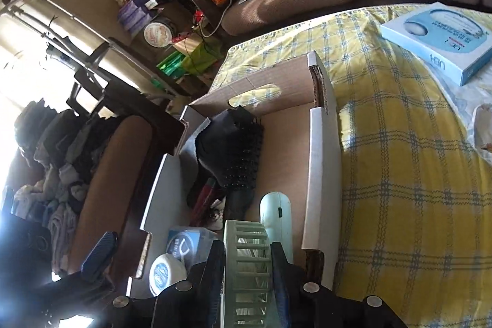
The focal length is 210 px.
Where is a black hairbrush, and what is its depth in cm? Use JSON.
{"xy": [240, 156], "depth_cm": 22.3}
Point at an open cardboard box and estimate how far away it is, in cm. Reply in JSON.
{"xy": [322, 170], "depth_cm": 10.9}
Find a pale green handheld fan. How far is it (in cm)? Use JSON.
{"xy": [247, 283], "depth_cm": 10.1}
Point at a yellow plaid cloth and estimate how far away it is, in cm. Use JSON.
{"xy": [421, 204], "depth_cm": 11.1}
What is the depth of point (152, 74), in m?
0.98
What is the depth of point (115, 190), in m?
0.65
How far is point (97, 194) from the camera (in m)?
0.62
